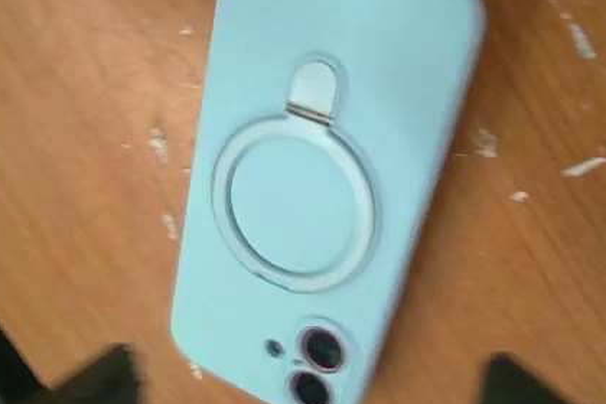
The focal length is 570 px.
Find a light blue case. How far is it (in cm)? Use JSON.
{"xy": [345, 46], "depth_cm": 15.7}
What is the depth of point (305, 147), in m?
0.166
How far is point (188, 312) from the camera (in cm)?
19.8
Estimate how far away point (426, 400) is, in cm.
19.8
